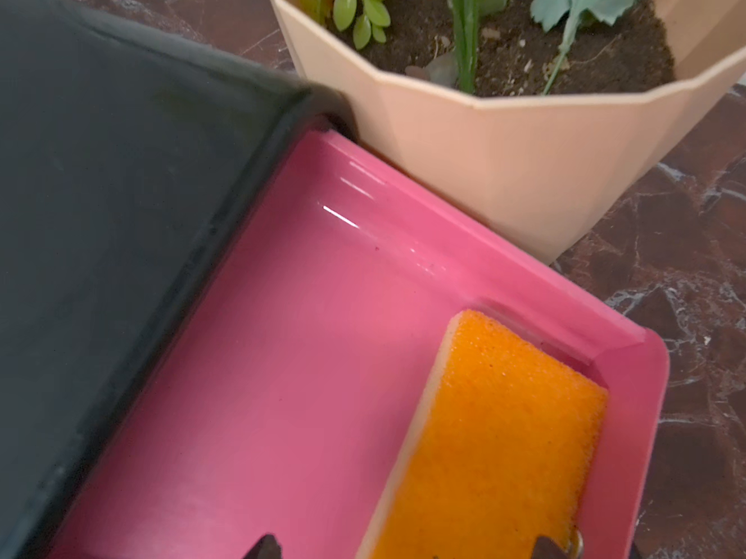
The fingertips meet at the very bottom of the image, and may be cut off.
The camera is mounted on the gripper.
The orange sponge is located 5cm from the end effector's fingertips.
